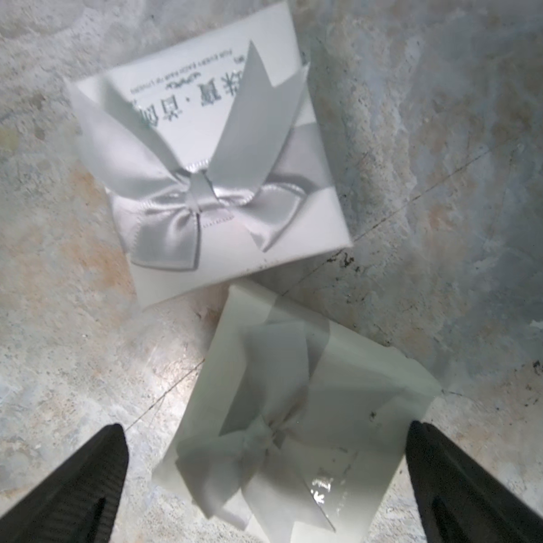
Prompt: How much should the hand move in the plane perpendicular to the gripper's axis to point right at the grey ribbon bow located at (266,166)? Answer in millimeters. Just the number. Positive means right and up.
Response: (1, 72)

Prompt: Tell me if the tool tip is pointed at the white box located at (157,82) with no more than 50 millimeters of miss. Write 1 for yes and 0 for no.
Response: 0

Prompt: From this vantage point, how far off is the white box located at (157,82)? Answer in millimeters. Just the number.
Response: 97

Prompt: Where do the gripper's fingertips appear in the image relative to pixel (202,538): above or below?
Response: above

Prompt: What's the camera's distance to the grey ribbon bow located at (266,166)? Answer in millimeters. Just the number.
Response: 93

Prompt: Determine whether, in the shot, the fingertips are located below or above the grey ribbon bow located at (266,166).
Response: below

